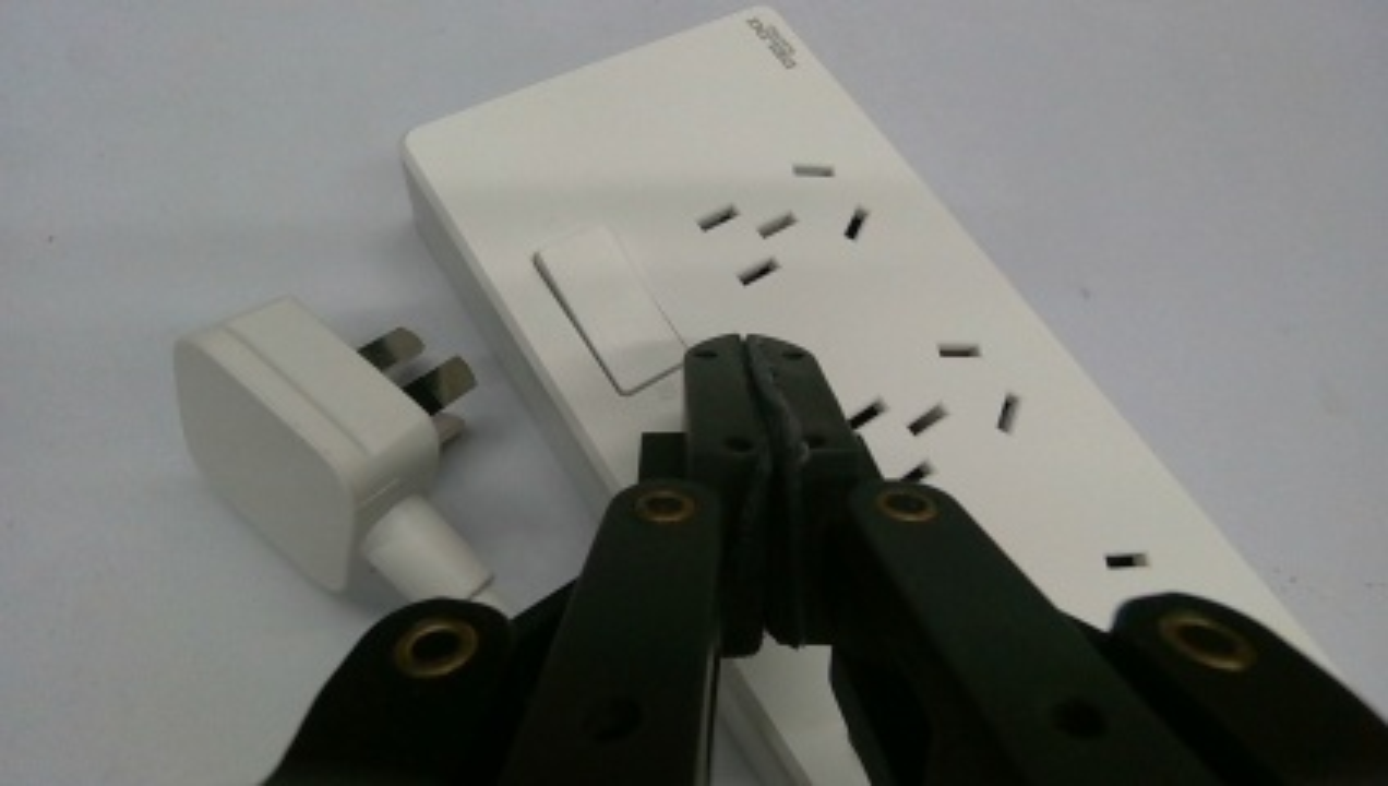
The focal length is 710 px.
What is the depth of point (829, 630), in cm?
8.0
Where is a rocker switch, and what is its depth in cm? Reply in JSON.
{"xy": [607, 306], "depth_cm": 11.7}
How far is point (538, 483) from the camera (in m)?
0.131
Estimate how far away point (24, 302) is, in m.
0.127
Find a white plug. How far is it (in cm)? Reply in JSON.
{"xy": [309, 433], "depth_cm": 9.1}
